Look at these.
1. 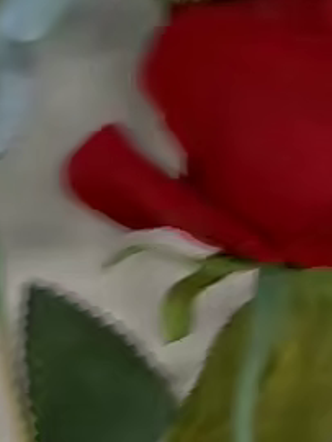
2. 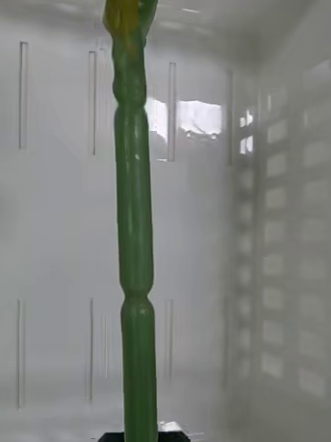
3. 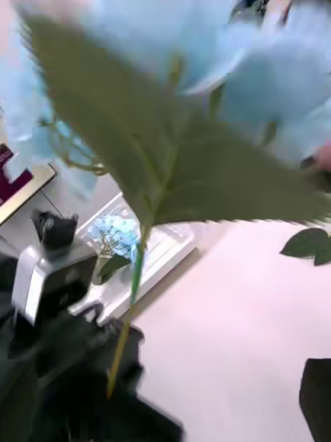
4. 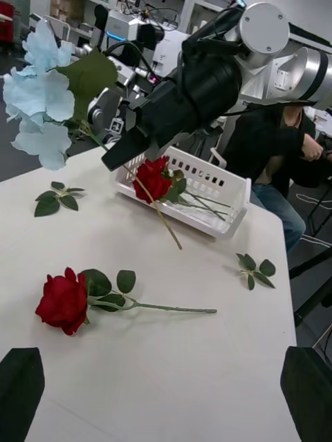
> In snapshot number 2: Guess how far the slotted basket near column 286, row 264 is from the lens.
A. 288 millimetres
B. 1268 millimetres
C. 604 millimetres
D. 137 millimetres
A.
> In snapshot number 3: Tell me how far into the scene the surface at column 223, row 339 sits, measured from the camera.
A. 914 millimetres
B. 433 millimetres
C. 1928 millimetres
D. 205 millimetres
B.
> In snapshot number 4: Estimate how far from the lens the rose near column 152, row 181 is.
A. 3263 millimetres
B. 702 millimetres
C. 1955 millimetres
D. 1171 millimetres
B.
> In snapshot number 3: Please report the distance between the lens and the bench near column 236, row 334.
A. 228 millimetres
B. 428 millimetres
B.
